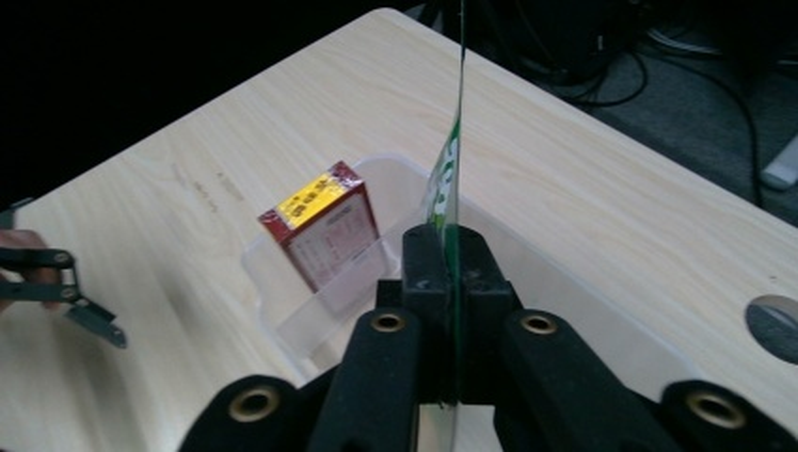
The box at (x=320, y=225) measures 5.5 cm across.
